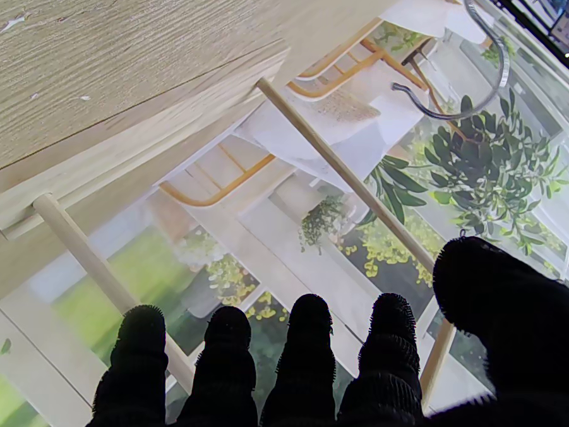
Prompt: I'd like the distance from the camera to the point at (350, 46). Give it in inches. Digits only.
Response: 26.1

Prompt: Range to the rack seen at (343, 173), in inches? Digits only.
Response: 16.8

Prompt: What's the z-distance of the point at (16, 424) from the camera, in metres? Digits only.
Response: 0.408

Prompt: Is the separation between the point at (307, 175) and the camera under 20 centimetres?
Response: Nope.

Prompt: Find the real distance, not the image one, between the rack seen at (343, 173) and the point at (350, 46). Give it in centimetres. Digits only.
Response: 36.3

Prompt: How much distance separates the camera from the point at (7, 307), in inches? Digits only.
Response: 17.4

